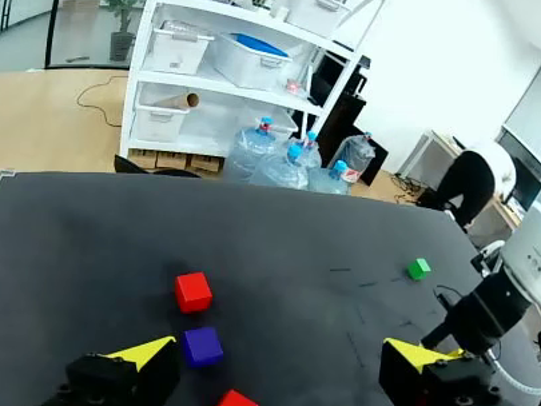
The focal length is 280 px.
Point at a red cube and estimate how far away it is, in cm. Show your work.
Location: (193, 293)
Opposite edges: (189, 274), (197, 312)
Size in pixels = sqrt((197 - 189)^2 + (312 - 274)^2) = 39 px
Real size: about 4.1 cm
Depth = focal length * real size / size in pixels = 280 * 4.1 / 39 = 29.4 cm
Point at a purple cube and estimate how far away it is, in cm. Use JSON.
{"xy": [202, 347], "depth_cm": 23.7}
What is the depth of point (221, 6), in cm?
95.3
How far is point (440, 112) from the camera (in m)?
2.335
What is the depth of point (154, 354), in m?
0.083
